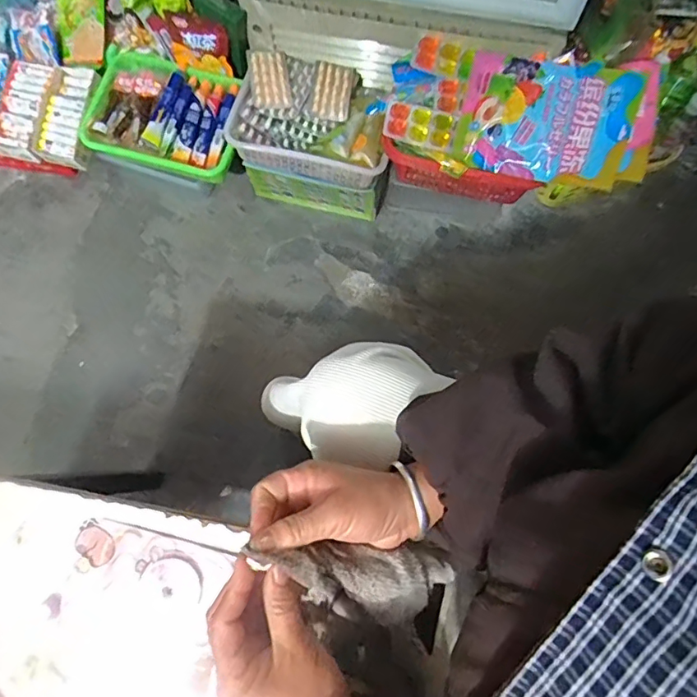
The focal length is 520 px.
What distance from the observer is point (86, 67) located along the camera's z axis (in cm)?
91.3

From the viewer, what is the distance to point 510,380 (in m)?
0.38

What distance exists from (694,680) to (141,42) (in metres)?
1.09

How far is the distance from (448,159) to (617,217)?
39.8 cm

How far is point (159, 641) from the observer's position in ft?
1.47

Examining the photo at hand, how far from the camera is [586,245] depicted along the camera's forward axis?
100.0 centimetres

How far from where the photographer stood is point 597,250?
1.01 meters

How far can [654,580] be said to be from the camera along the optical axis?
0.624 feet

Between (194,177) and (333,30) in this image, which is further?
(194,177)

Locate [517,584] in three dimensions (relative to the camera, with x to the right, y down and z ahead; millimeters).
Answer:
(83, 116, 255)

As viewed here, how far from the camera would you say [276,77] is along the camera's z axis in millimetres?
861

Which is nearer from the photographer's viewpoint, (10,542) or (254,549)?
(254,549)

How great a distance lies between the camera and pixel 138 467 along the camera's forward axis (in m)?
0.90

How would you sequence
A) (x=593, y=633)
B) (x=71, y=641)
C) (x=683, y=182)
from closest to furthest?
(x=593, y=633)
(x=71, y=641)
(x=683, y=182)

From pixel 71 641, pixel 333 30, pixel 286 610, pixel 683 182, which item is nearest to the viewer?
pixel 286 610

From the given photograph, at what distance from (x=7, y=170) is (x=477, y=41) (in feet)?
2.99

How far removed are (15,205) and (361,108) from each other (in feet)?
2.28

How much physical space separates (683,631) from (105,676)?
0.45m

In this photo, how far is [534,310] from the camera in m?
0.97

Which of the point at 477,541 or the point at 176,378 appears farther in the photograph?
the point at 176,378

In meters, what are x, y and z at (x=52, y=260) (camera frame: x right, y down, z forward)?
(-0.559, -0.165, 0.978)

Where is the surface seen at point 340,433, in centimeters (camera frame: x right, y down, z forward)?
(-0.7, 7.2, 44.0)

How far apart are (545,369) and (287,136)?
657 mm
